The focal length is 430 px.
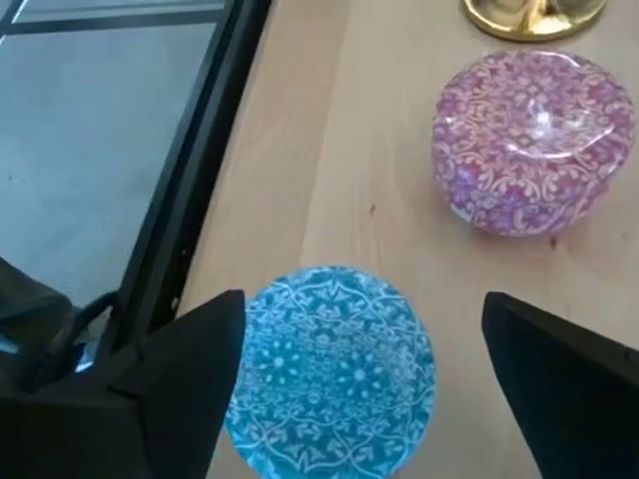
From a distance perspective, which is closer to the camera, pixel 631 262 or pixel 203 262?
pixel 631 262

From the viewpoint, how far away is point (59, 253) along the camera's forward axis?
1248mm

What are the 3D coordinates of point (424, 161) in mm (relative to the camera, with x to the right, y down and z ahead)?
(45, -34, 186)

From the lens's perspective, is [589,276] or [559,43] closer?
[589,276]

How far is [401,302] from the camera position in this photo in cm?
11.7

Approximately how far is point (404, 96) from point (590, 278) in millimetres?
112

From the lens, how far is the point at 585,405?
7.0 cm

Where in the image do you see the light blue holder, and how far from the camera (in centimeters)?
(329, 369), 11.4 centimeters

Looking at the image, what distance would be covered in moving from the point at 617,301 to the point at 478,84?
8.9 cm

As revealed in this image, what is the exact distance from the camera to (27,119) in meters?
1.53

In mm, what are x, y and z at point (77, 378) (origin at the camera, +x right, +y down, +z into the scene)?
(-36, 21, 64)

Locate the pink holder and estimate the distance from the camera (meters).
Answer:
(534, 139), 0.133 meters

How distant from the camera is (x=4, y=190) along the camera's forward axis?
4.612ft

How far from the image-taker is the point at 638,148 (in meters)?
0.17

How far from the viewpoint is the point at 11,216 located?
1.35 m

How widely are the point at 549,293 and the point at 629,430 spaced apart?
3.87 inches

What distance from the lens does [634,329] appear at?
0.465ft

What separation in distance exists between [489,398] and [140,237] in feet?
0.52

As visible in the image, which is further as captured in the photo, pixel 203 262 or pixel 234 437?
pixel 203 262
